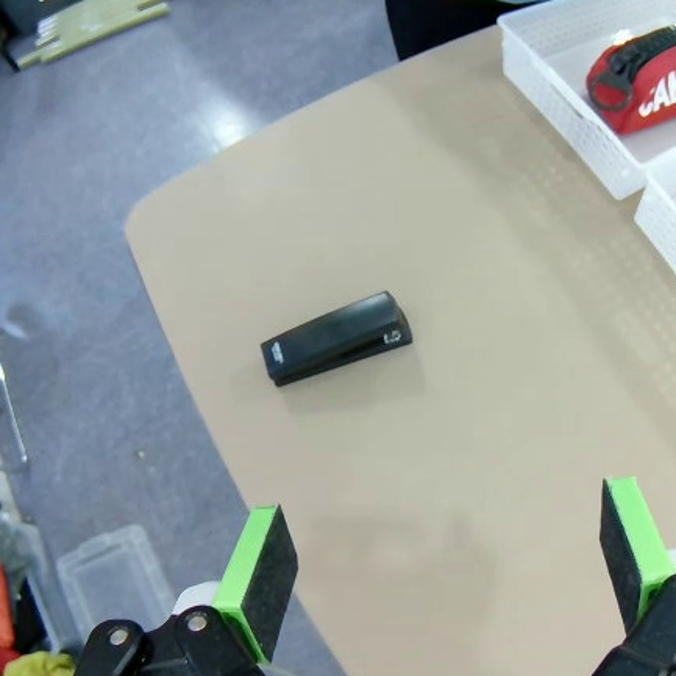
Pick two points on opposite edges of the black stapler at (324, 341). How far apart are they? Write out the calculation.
True size ≈ 11.4 cm
Endpoints: (265, 361), (403, 315)
Size in the image = √((403 - 265)² + (361 - 315)²) = 145 px
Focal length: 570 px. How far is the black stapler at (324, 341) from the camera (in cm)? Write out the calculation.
Depth = focal length · true size / size in the image = 570 · 11.4 / 145 = 44.8 cm
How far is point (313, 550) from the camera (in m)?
0.42
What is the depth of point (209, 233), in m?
0.51
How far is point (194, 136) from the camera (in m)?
1.69
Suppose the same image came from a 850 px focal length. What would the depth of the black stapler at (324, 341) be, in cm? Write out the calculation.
Depth = focal length · true size / size in the image = 850 · 11.4 / 145 = 66.8 cm
